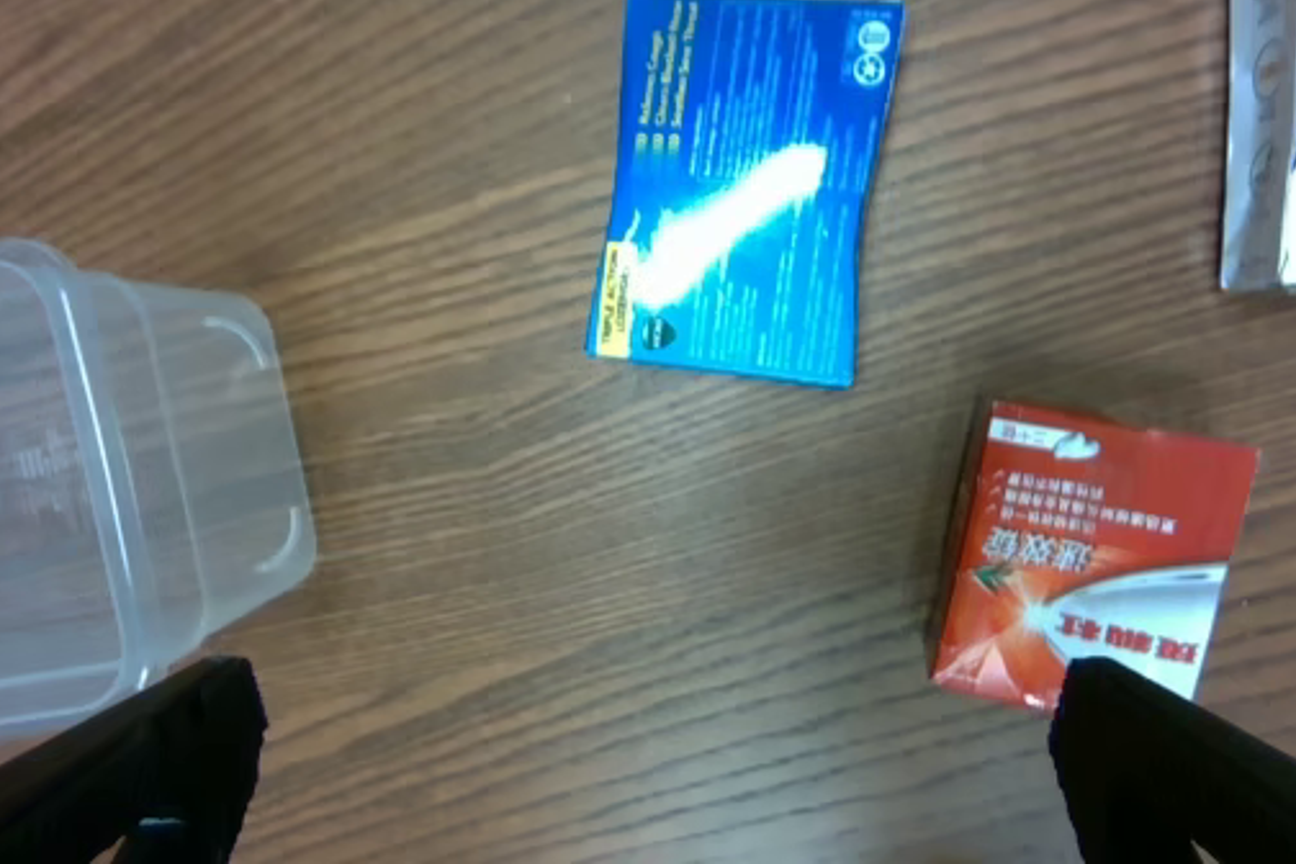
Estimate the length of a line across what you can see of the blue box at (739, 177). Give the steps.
Actual span ≈ 7.3 cm
Edge pixels: (617, 162), (864, 194)
Apparent span = √((864 − 617)² + (194 − 162)²) = 249 px
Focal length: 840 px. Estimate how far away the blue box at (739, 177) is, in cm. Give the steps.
Distance = focal length × actual span / apparent span = 840 × 7.3 / 249 = 24.6 cm
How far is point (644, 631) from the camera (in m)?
0.29
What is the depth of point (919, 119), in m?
0.26
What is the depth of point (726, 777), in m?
0.29
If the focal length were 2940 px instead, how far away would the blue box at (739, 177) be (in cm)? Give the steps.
Distance = focal length × actual span / apparent span = 2940 × 7.3 / 249 = 86.2 cm
